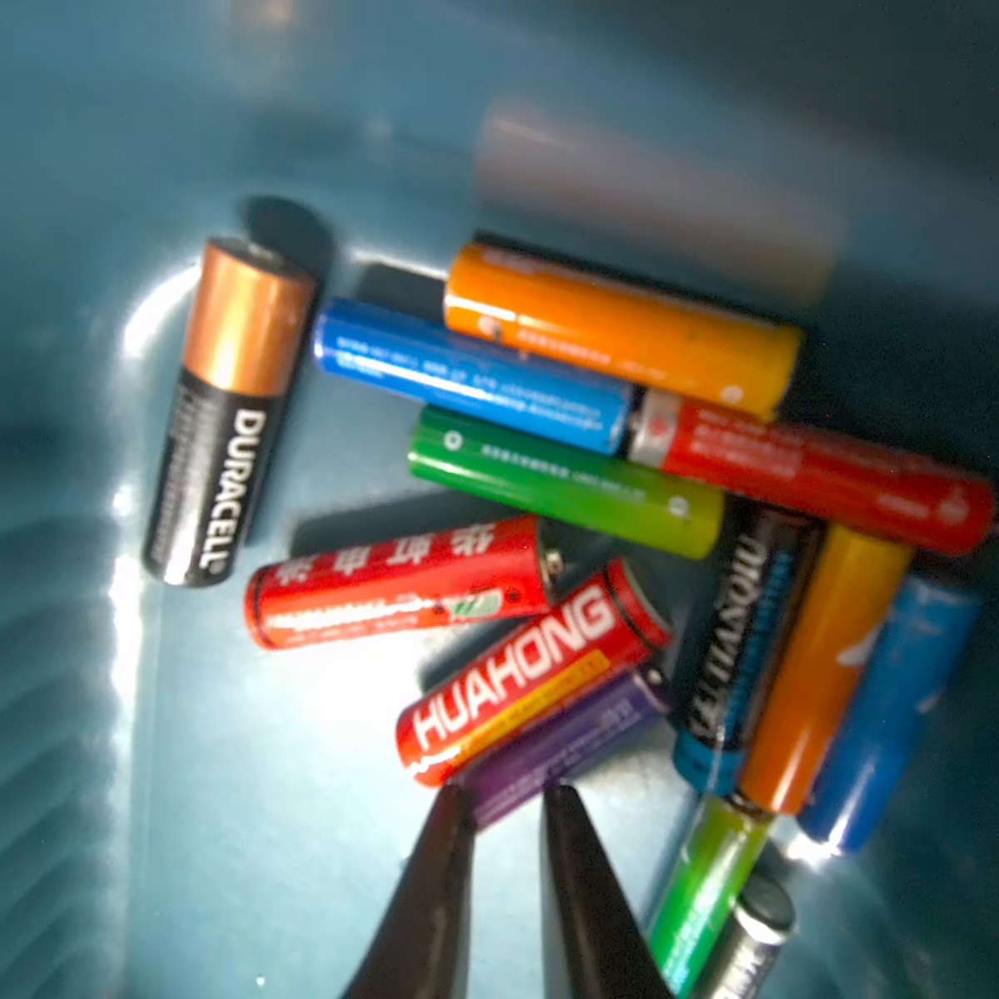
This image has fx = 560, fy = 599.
For alignment with the purple battery near column 569, row 736, how should the TCP move sideways and vertically in the tool frame? In centimetres, please.
right by 1.1 centimetres / up by 2.1 centimetres
How far into the scene is the purple battery near column 569, row 736, counting from the camera? In centimetres, please.
around 8.3 centimetres
